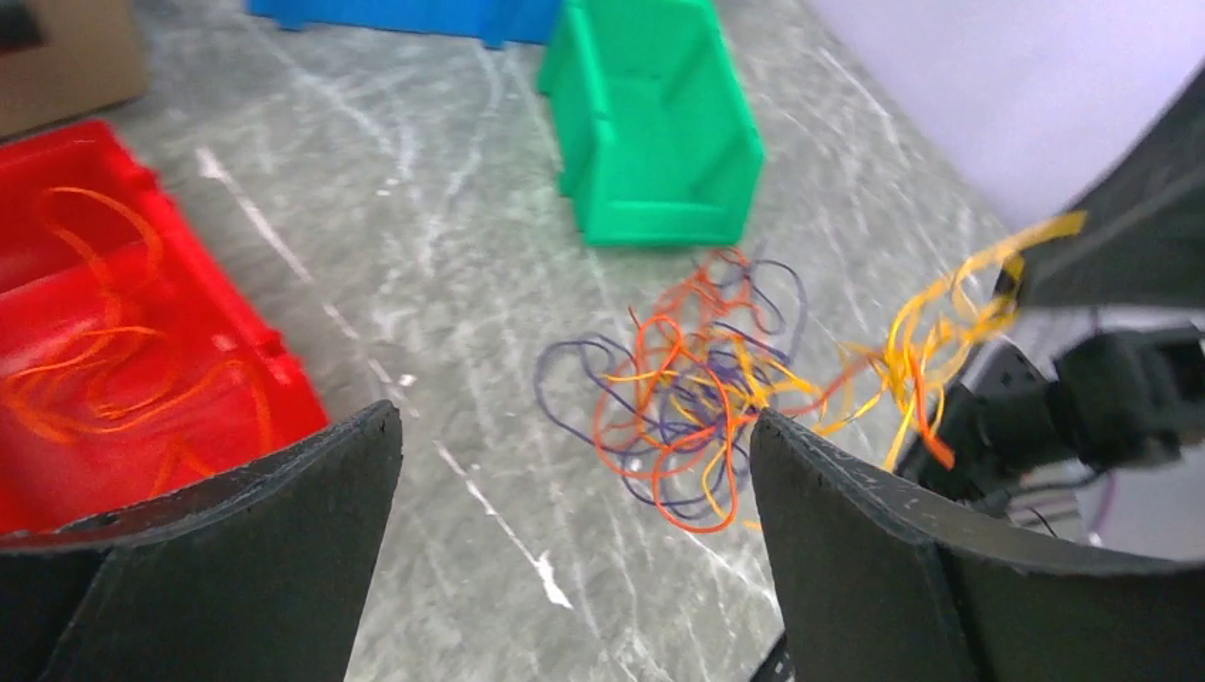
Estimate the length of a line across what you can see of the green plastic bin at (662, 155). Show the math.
Real span ≈ 13.7 cm
Edges: (554, 122), (753, 122)
Apparent span = 753 − 554 = 199 px
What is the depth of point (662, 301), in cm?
42.7
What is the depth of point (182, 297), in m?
0.307
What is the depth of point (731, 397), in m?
0.405
